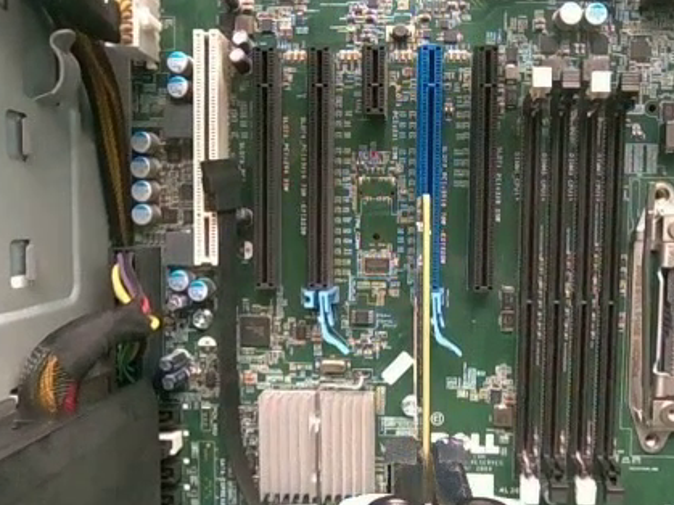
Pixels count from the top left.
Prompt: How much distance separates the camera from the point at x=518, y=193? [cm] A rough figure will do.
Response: I'd estimate 24 cm.

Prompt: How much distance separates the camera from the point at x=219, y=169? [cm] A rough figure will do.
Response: I'd estimate 23 cm.

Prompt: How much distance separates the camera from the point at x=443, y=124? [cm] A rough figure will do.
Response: I'd estimate 24 cm.

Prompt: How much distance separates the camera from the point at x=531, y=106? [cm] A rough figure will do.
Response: I'd estimate 23 cm.

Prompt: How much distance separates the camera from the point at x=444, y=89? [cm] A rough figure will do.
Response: I'd estimate 24 cm.

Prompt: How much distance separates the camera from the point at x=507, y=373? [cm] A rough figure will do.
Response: I'd estimate 24 cm.

